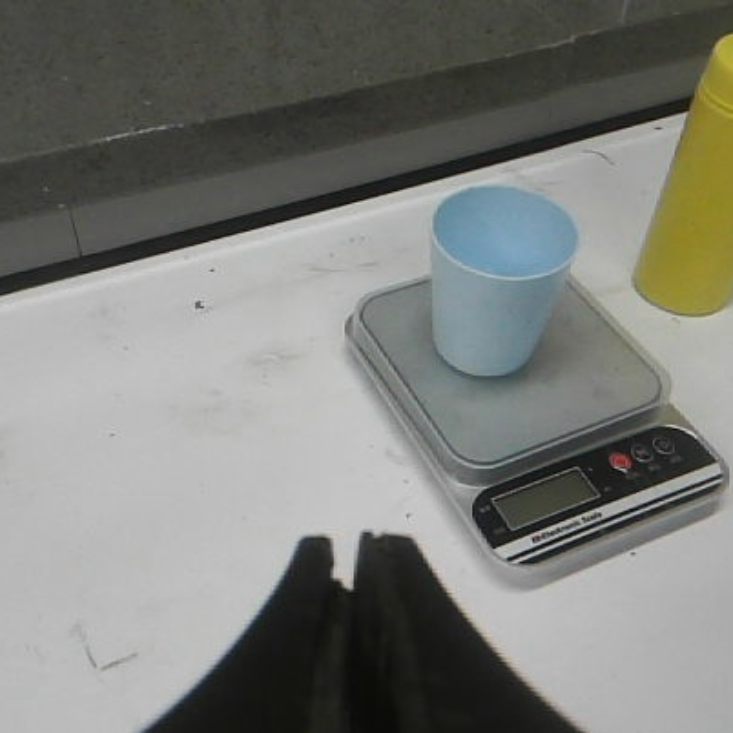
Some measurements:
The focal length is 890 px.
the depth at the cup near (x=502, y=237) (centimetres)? Approximately 48.0 cm.
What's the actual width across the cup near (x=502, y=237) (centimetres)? That'd be about 6.7 cm.
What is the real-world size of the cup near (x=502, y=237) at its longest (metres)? It measures roughly 0.099 m.
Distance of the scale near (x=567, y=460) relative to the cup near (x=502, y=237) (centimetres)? approx 12.4 cm
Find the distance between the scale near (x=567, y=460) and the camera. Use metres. It's roughly 0.474 m from the lens.
